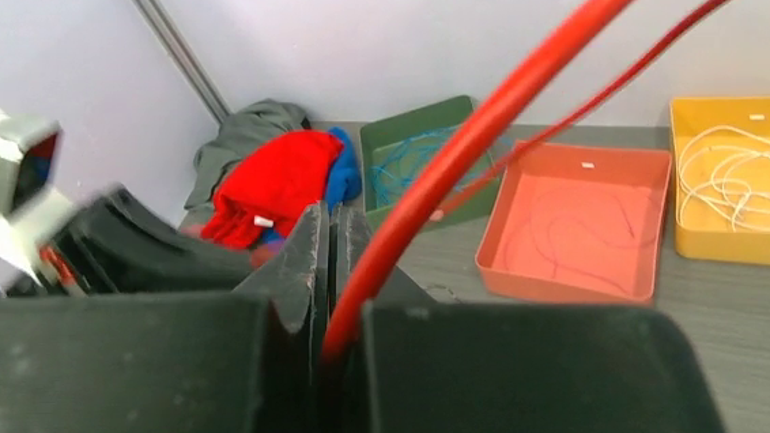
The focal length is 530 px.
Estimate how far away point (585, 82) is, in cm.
71.8
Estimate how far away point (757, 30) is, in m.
0.579
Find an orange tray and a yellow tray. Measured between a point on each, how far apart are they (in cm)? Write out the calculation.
Orange tray: at (572, 234), depth ~ 65.7 cm
Yellow tray: at (705, 234), depth ~ 54.6 cm
Offset in the image plane ~ 9.3 cm
Depth offset = 65.7 - 54.6 = 11.1 cm
Distance = sqrt(offset in the image plane**2 + depth offset**2) = sqrt(9.3**2 + 11.1**2) = 14.5 cm
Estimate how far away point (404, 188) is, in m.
0.804
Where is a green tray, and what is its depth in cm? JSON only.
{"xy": [385, 135], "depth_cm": 86.8}
